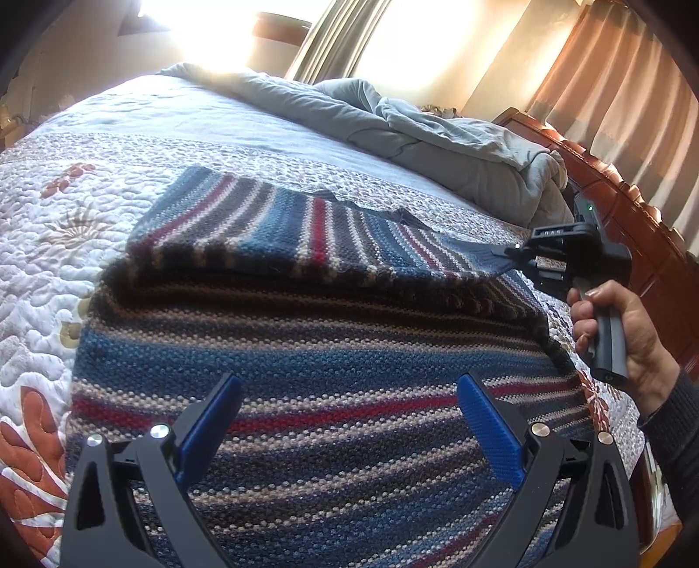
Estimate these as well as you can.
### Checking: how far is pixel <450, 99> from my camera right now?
1.567 m

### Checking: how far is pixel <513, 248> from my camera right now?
0.269 m

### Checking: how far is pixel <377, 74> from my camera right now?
1.315 m

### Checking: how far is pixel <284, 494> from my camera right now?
0.096 m

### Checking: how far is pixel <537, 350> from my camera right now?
0.279 m

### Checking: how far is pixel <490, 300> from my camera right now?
0.274 m

